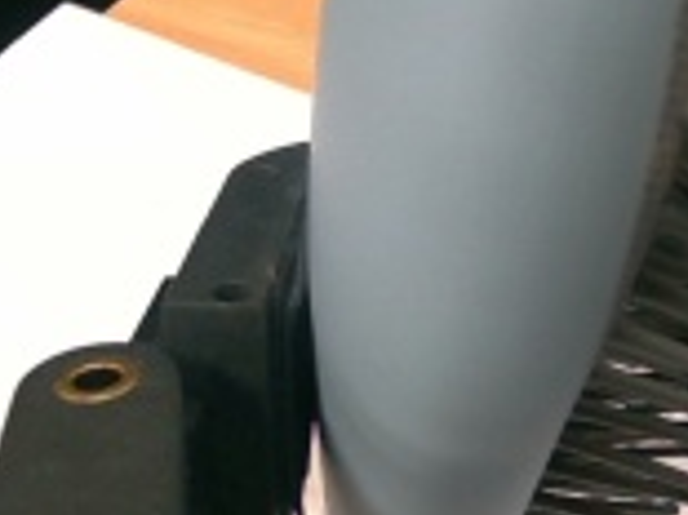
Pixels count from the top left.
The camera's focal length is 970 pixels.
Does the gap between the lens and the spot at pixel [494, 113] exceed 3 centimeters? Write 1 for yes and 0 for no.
1
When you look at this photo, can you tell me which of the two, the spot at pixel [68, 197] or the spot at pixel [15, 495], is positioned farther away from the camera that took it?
the spot at pixel [68, 197]
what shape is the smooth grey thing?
it's long and rounded, and it narrows towards the bottom.
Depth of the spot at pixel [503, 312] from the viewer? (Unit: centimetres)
6 centimeters
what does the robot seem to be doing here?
gripping or handling a brush-like object
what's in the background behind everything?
a white surface with some orange-brown wood beyond it
